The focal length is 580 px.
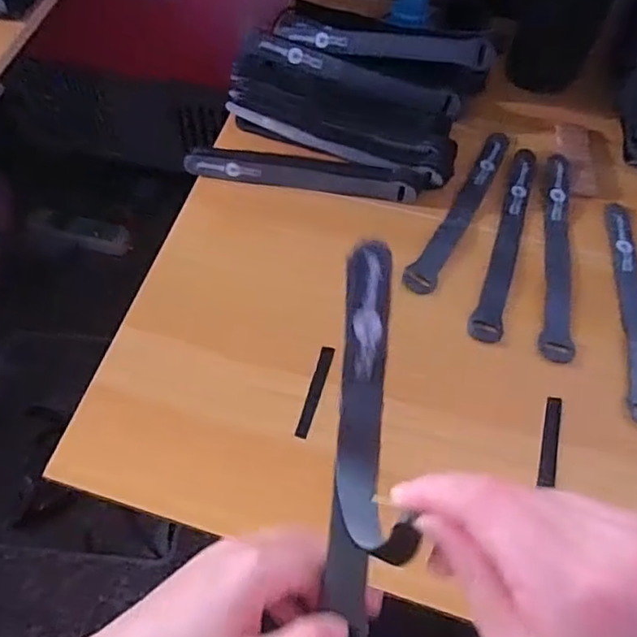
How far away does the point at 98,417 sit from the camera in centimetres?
41.2

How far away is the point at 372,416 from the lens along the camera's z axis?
285mm

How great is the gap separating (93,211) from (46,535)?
1.936 feet

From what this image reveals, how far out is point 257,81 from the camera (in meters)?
0.54

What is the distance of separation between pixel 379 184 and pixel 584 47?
0.28 meters

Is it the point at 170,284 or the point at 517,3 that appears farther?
the point at 517,3

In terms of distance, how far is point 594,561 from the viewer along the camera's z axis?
0.18m

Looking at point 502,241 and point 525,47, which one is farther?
point 525,47

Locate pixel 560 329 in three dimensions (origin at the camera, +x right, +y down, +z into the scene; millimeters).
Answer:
(184, 8, 461)

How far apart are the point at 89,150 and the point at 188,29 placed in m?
0.29

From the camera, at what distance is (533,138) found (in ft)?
1.91

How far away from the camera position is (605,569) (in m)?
0.18

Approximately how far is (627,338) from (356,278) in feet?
0.93

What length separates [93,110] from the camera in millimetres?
1048

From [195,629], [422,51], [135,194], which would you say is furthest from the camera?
[135,194]

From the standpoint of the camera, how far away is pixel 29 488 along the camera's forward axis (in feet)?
2.85

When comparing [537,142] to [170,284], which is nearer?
[170,284]

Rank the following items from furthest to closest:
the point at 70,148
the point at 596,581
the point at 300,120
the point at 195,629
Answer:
the point at 70,148, the point at 300,120, the point at 195,629, the point at 596,581

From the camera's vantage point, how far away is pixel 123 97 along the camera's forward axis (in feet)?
3.52

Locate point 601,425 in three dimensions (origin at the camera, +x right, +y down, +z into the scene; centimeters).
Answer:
(19.5, 7.4, 41.8)

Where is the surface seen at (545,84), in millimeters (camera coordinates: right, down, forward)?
(238, -247, 636)

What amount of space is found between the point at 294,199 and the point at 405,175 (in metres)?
0.10

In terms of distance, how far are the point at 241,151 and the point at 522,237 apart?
0.26m
